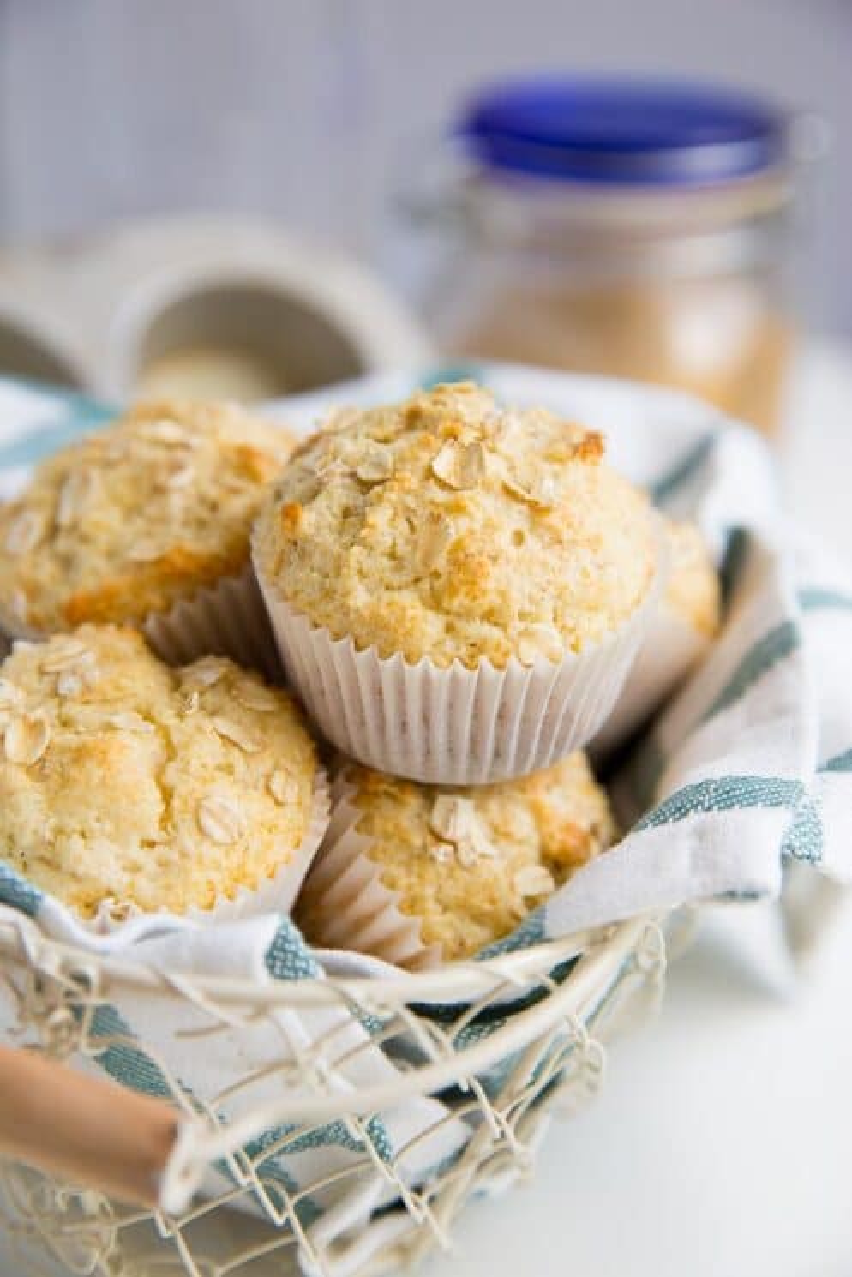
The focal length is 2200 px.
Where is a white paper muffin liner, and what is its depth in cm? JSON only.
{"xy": [455, 700], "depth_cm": 38.4}
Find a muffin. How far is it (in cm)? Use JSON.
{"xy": [456, 583], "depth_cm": 37.9}
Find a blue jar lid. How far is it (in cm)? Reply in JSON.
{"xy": [624, 131], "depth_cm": 62.5}
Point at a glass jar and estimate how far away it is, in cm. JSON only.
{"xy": [619, 237], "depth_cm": 62.6}
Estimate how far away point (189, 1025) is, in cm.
35.9
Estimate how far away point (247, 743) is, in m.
0.387
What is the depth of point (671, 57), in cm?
82.8
